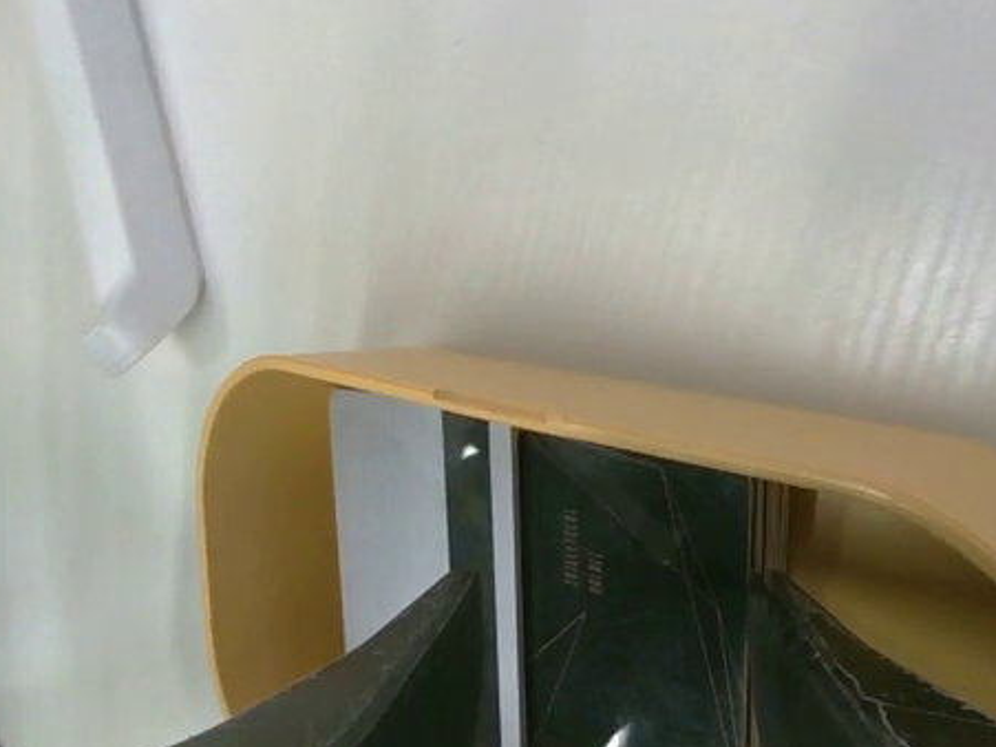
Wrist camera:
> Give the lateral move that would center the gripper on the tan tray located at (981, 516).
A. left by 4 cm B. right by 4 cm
B.
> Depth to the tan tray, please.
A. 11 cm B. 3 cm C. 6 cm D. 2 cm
A.
